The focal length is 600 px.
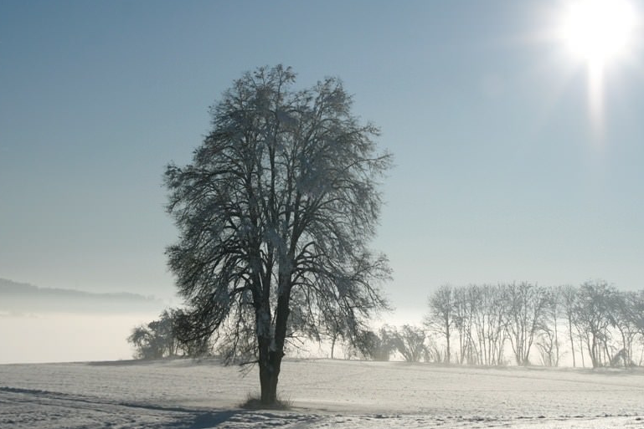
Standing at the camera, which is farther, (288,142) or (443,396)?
(443,396)

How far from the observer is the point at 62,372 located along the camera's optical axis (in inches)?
1663

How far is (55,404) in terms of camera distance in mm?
23889

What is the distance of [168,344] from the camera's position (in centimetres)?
7309

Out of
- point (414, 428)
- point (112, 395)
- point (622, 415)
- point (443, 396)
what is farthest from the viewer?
point (443, 396)

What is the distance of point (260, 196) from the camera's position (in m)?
25.1

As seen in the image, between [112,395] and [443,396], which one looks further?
[443,396]

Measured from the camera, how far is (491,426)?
17.0 metres

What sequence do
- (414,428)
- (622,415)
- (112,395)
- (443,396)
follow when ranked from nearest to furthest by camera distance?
(414,428) < (622,415) < (112,395) < (443,396)

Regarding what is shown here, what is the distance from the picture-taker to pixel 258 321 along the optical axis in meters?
23.3

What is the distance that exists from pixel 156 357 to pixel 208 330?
5037 cm

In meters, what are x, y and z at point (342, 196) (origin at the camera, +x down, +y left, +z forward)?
(-0.78, -0.86, 25.46)

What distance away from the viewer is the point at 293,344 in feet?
84.7

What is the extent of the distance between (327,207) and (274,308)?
4.84 metres

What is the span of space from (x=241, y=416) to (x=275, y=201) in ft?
29.3

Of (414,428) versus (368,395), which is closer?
(414,428)

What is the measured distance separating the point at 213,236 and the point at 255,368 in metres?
27.2

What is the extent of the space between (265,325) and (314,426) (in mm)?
5459

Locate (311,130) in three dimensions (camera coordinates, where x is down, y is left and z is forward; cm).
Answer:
(-360, 45, 2543)

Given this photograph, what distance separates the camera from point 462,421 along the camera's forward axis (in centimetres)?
1992

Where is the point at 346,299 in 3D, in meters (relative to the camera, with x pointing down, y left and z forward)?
(3.43, -0.95, 24.23)

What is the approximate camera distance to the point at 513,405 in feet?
91.7

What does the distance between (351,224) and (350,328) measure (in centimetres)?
434
